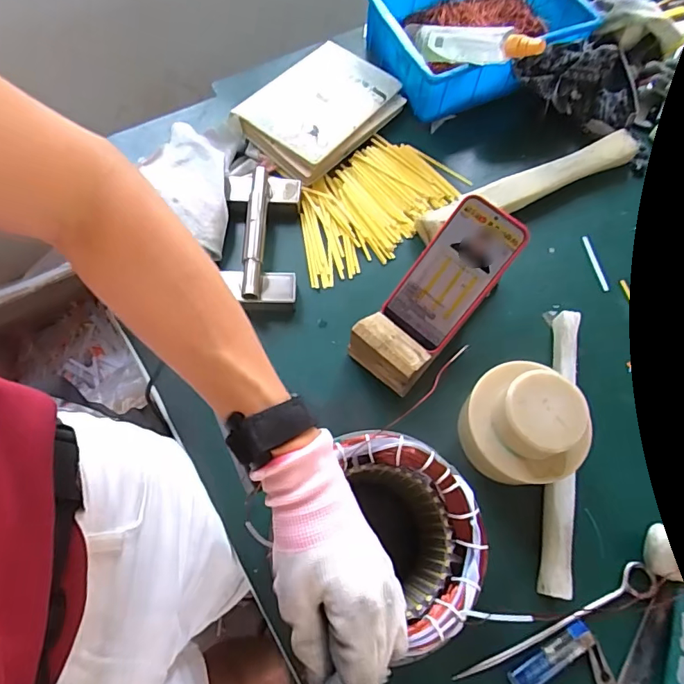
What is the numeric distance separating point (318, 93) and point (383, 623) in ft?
2.104

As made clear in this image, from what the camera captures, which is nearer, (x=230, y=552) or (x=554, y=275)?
(x=230, y=552)

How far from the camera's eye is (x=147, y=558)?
0.353 metres

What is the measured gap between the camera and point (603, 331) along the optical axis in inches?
22.80

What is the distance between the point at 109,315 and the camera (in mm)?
1147

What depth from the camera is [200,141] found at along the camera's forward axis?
591 millimetres

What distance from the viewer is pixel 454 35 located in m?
0.619

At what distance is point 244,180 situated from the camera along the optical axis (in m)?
0.617

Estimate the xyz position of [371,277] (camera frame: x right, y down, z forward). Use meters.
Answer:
(0.036, -0.079, 0.594)

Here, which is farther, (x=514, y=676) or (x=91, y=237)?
(x=514, y=676)

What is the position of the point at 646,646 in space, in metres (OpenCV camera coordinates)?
(0.284, 0.284, 0.449)

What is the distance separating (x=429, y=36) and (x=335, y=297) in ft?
1.239

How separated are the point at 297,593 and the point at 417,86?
0.644 m

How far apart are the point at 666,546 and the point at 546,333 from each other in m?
0.244

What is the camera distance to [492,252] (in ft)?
1.651

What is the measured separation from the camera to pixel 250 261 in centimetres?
54.2

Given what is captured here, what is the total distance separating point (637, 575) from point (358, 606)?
1.209 feet

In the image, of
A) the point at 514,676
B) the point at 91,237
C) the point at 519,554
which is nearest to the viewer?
the point at 91,237

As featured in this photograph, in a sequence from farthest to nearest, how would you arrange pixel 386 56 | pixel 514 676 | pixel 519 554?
pixel 386 56 > pixel 519 554 > pixel 514 676

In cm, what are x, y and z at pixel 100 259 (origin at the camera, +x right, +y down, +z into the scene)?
(-13.5, -4.7, 27.0)

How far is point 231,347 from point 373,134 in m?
0.495

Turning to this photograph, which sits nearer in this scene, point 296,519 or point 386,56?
point 296,519

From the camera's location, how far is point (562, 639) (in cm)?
44.4
